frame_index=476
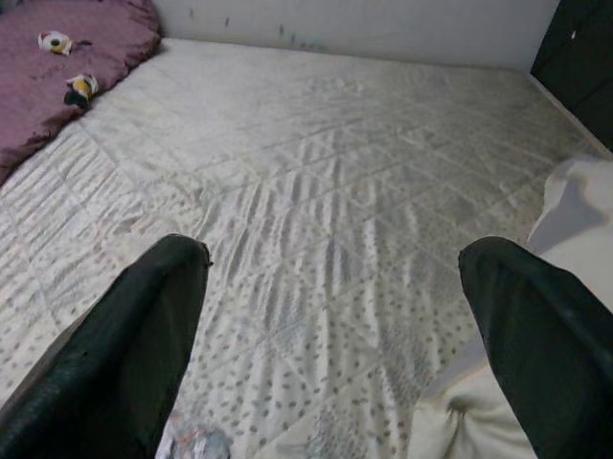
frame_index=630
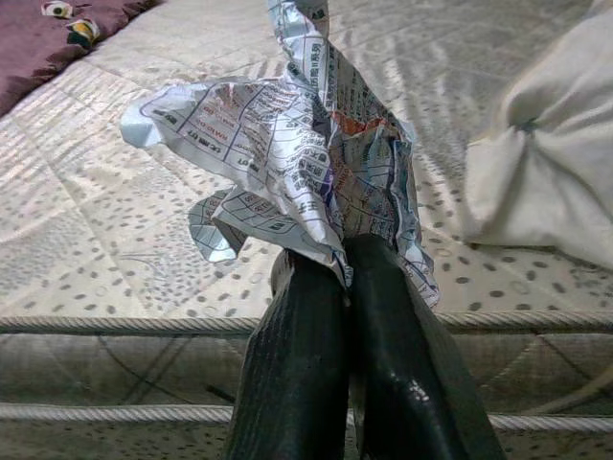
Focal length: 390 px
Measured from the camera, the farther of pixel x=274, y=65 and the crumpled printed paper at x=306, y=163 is pixel x=274, y=65.
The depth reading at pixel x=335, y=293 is 0.07 m.
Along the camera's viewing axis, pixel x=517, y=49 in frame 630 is 0.56 m out.
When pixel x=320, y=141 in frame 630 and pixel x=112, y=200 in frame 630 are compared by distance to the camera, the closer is pixel x=320, y=141 in frame 630.
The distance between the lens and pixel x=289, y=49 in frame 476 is 1.31 m.
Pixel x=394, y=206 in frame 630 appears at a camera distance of 0.12 m.
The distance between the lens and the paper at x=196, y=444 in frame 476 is 0.36 m.
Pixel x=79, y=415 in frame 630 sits 0.30 m from the camera.
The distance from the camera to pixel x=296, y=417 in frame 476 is 0.40 m.
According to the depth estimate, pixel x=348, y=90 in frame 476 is 1.07 m from the camera.
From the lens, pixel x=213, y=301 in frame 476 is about 0.51 m away.
